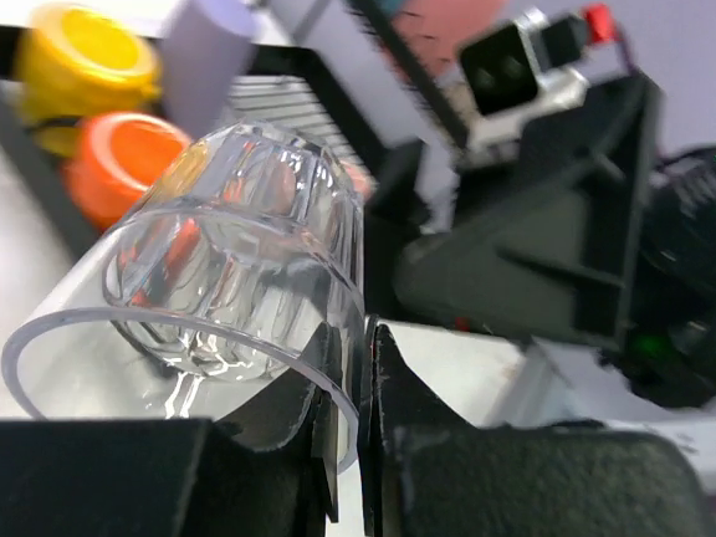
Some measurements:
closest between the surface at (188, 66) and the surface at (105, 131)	surface at (105, 131)
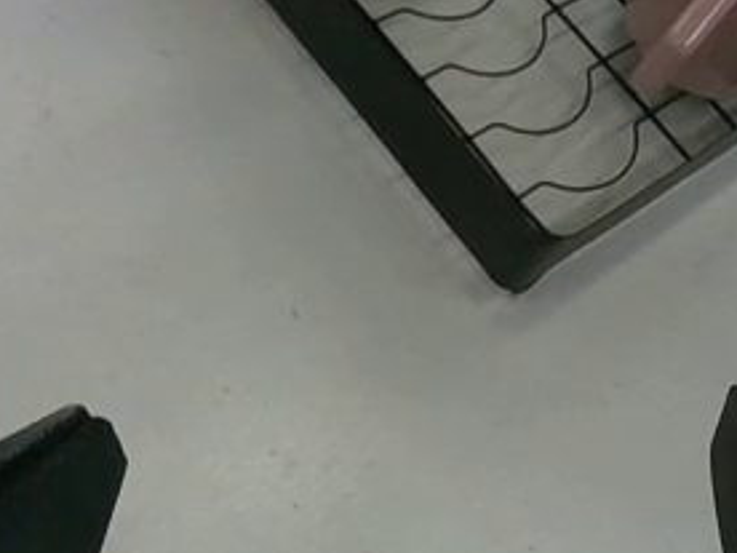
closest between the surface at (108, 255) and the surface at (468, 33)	surface at (108, 255)
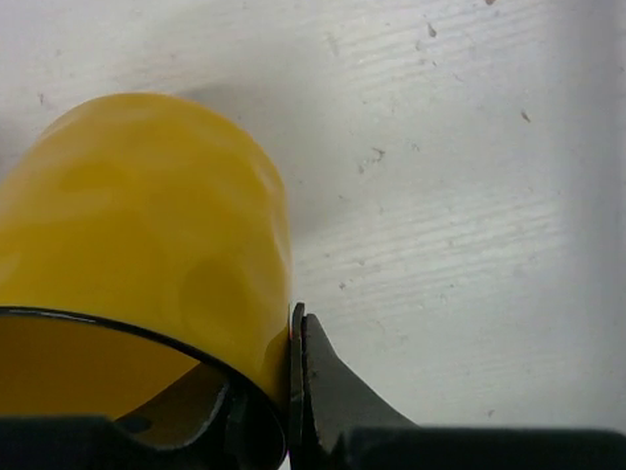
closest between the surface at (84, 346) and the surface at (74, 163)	surface at (74, 163)
